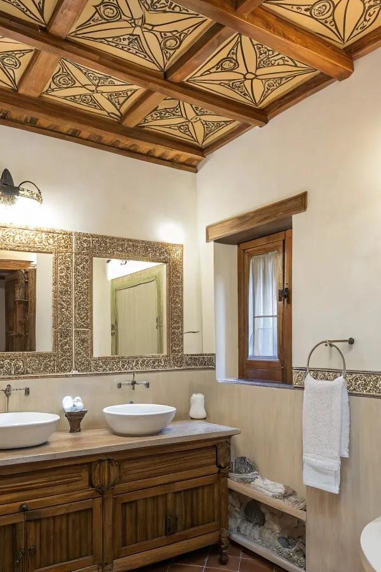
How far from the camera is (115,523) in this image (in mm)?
2625

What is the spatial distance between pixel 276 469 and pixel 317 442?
0.60 metres

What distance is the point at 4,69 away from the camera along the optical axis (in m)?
2.56

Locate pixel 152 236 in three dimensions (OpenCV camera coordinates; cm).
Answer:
(-28, -37, 355)

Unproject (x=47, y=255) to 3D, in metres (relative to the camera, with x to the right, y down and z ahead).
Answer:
(-0.92, -0.19, 3.08)

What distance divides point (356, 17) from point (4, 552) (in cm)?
305

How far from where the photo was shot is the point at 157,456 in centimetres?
277

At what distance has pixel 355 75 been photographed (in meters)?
2.52

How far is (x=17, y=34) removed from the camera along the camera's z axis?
2145mm

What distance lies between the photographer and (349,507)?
2383 millimetres

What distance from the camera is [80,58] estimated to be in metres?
2.34

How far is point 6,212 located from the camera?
2.94 meters

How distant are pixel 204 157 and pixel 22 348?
196 centimetres

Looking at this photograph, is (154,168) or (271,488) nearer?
(271,488)

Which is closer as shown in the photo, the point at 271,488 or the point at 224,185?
the point at 271,488

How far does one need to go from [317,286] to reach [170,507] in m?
1.57

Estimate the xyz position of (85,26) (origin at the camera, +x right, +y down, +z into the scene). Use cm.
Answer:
(-48, -118, 218)

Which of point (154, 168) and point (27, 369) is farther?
point (154, 168)

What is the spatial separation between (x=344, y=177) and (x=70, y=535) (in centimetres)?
240

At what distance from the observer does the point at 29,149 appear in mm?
3071

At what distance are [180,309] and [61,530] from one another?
1.70m
